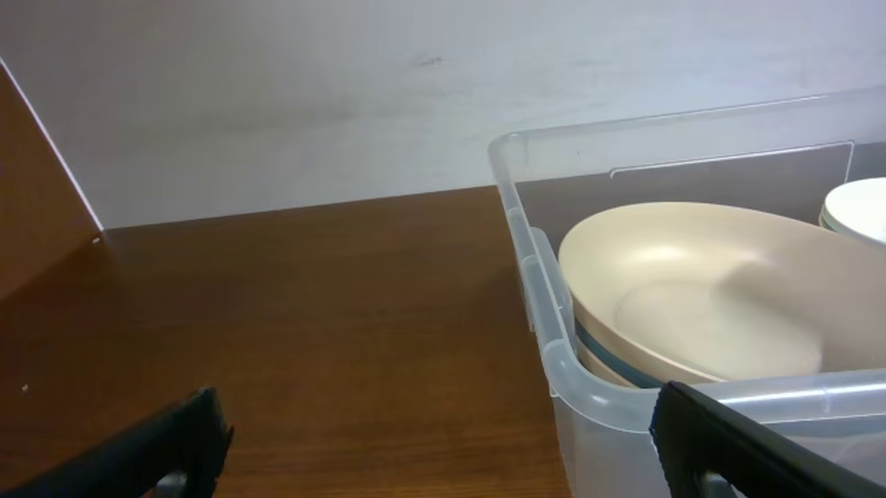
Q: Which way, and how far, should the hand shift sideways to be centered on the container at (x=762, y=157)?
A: Best guess: 0.259 m right.
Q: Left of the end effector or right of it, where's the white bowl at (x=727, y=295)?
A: Right, I think.
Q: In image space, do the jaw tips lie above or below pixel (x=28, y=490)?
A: In the picture, the jaw tips are above pixel (x=28, y=490).
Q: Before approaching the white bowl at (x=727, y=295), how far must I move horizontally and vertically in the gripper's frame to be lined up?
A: Shift 0.205 m right and 0.100 m down.
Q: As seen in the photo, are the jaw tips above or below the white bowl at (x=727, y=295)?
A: In the photo, the jaw tips are below the white bowl at (x=727, y=295).
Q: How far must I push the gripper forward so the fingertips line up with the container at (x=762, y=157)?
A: 0.290 m in the pointing direction.
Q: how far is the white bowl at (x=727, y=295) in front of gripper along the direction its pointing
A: Around 0.206 m to go.
